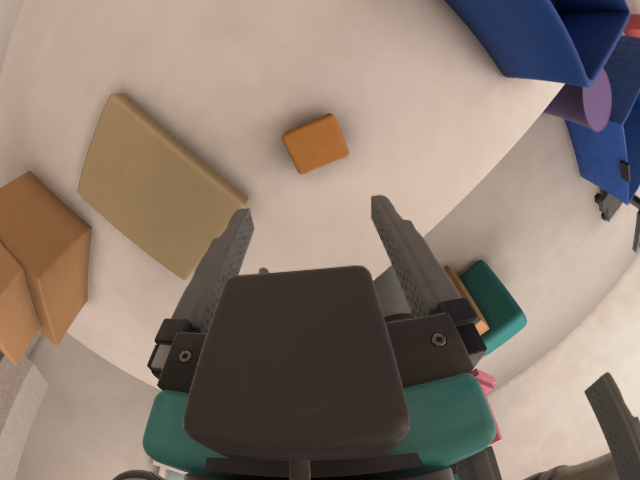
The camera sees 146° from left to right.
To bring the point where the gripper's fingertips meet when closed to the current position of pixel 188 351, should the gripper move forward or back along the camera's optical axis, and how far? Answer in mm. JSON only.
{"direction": "back", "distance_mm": 110}

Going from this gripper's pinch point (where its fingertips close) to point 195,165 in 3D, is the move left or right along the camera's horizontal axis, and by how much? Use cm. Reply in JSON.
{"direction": "left", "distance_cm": 12.6}

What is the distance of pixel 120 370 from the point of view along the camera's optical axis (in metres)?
1.14

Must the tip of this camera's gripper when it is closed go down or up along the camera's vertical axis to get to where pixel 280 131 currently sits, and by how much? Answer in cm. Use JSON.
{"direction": "up", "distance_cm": 9.6}

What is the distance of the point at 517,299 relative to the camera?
1536 millimetres

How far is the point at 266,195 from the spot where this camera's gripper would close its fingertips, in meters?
0.13

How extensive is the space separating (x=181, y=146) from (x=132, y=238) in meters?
0.15

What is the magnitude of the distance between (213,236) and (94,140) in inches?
8.09

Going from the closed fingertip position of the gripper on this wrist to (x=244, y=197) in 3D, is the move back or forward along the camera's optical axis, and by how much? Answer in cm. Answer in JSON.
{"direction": "forward", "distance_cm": 10.5}

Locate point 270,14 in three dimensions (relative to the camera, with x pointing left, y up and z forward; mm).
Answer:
(49, 225, 176)

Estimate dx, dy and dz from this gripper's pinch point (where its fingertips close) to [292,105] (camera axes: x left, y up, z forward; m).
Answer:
(0.022, 0.119, 0.064)

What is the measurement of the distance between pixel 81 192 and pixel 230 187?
23.6 cm

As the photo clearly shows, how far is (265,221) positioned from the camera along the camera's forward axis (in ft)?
0.99

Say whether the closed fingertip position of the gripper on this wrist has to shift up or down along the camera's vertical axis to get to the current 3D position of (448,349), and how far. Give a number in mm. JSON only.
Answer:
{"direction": "down", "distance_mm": 46}

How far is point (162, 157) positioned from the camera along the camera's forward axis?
22.6 cm

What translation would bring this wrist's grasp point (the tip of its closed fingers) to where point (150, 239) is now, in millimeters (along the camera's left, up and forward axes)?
(218, -18, 112)

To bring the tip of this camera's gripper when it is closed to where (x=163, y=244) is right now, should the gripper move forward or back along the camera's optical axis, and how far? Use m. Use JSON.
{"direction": "forward", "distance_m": 0.117}

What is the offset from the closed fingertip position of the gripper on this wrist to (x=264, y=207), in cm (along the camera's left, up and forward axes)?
(6.0, 2.0, 12.4)

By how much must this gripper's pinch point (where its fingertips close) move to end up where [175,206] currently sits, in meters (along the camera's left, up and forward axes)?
(0.162, 0.020, 0.090)

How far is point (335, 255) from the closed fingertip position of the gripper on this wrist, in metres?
0.17
